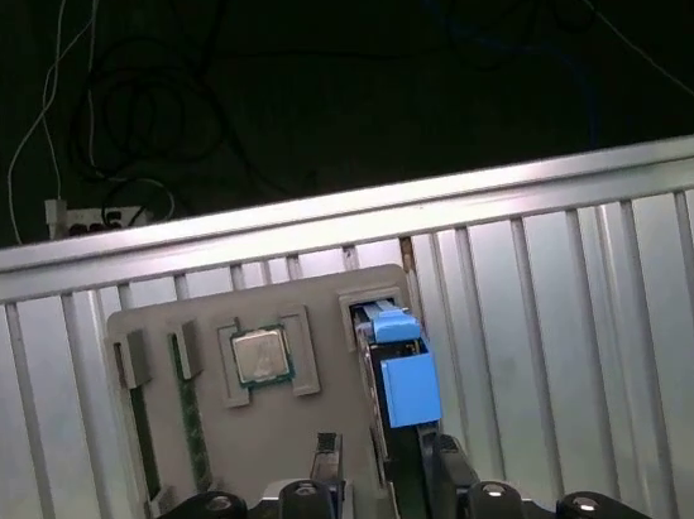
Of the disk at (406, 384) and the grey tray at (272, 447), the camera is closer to the disk.
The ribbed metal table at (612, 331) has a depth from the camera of 13.7 in.
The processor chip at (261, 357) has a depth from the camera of 13.0 in.
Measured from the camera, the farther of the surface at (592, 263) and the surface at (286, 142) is the surface at (286, 142).
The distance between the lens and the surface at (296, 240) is 13.7 in.
